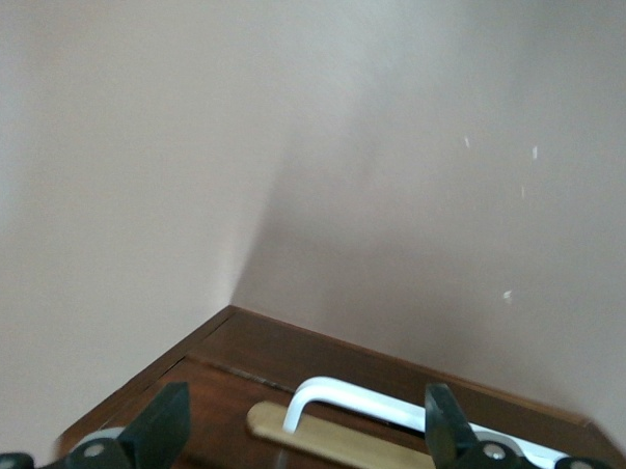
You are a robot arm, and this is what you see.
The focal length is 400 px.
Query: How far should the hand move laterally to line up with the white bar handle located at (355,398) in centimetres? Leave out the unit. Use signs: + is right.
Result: +2.2
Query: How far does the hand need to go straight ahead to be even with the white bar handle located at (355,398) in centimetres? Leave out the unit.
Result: 4.6
